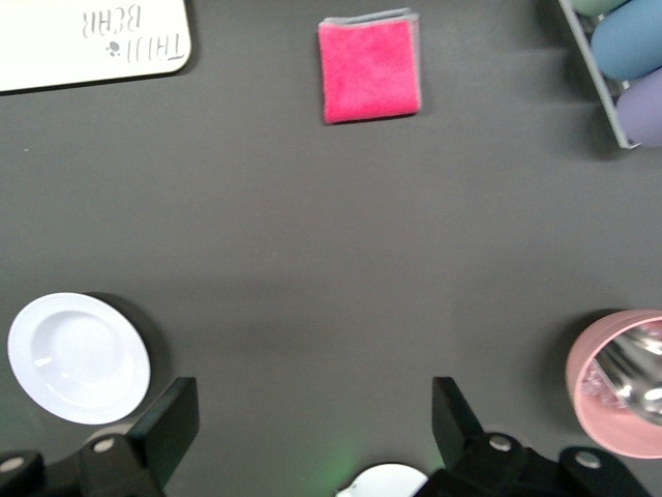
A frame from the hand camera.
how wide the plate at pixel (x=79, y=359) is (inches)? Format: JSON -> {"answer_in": 8.7}
